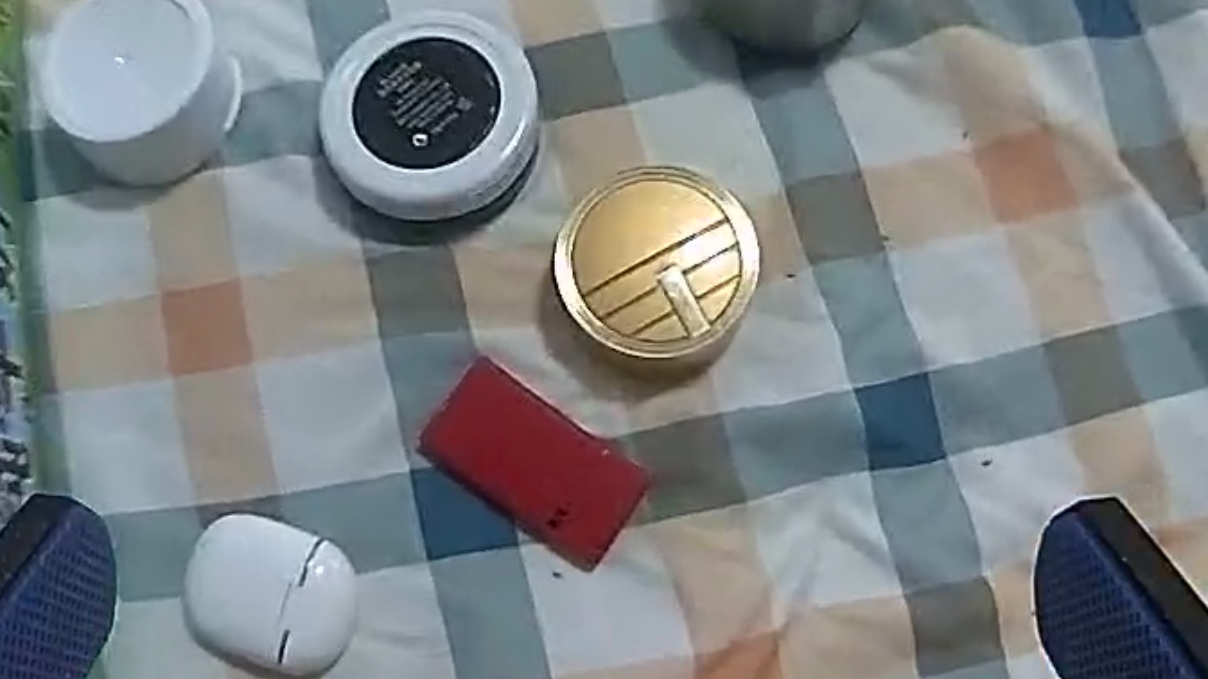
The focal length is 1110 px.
Estimate depth: the gold round tin. -> 344 mm
Would a 90 mm slot accommodate the gold round tin widthwise? Write 1 for yes and 0 for no. -> 1
